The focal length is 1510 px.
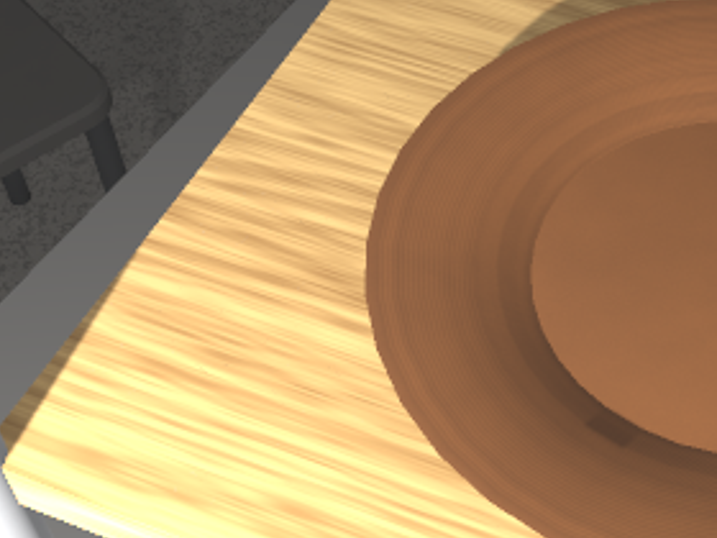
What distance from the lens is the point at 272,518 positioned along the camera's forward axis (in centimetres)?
38.4

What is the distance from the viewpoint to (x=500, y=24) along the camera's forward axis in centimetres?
49.5

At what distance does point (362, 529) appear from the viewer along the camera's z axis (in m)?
0.379

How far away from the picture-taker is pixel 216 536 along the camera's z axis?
0.382 metres

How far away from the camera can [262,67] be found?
979 millimetres

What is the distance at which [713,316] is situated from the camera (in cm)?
40.4

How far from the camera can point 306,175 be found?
459mm
